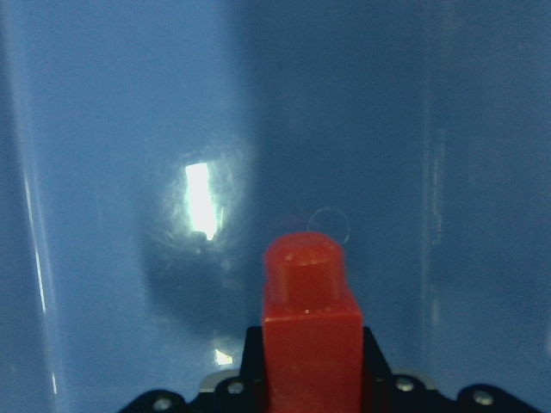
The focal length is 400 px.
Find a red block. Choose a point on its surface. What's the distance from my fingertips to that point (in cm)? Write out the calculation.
Where the fingertips would meet: at (308, 351), depth ≈ 16.0 cm
Red block: at (312, 324), depth ≈ 11.9 cm
Ahead = object depth − fingertip depth = 11.9 − 16.0 = -4.1 cm
Right of the fingertips ≈ -0.2 cm
Down from the fingertips ≈ -2.3 cm
Distance = √(ahead² + right² + down²) = √((-4.1)² + (-0.2)² + (-2.3)²) = 4.7 cm
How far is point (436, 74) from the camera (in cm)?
14.1
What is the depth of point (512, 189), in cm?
15.3
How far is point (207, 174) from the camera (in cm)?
14.4
